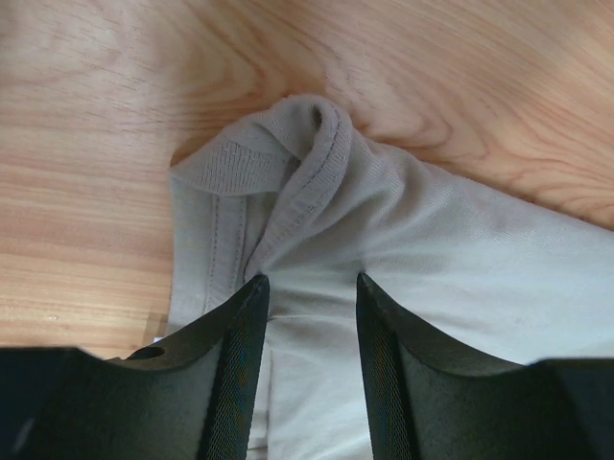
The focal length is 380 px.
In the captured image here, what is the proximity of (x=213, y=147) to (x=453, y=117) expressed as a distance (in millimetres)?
77

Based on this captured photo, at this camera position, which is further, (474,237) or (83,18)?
(474,237)

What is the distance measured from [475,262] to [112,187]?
140mm

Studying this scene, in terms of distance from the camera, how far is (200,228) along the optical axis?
5.08 inches

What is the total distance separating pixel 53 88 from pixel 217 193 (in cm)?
5.0

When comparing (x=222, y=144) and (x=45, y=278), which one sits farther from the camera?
(x=45, y=278)

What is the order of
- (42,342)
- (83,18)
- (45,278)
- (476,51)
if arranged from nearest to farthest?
1. (83,18)
2. (476,51)
3. (45,278)
4. (42,342)

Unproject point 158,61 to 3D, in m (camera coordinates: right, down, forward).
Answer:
(-0.040, -0.044, 0.095)

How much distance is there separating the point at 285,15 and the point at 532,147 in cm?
9.9

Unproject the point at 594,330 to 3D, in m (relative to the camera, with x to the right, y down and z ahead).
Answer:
(0.169, 0.059, 0.222)

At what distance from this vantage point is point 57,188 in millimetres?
112

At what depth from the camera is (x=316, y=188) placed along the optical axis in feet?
0.388

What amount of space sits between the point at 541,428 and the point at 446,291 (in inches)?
5.63

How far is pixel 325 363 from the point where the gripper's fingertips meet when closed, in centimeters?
6.0

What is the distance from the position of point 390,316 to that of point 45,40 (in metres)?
0.109

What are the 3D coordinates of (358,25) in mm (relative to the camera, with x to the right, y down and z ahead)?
(12, -55, 99)

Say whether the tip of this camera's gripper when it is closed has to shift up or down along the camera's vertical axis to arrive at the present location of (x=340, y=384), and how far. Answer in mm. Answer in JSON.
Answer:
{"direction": "down", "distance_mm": 62}

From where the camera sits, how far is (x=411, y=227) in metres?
0.139

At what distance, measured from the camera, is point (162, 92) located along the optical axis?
100 mm

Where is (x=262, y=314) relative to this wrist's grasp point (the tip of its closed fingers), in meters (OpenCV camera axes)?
(-0.017, 0.008, -0.019)

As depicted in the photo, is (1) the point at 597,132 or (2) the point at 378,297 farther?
(1) the point at 597,132

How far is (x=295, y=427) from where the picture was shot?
0.222 m

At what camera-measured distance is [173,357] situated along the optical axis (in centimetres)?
6.9

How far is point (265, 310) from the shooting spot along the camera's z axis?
13.9 centimetres

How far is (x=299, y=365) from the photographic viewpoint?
18.5 centimetres

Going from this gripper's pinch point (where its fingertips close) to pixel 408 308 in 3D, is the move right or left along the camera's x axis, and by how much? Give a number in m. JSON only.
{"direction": "right", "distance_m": 0.045}

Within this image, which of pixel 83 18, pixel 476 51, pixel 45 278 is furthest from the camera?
pixel 45 278
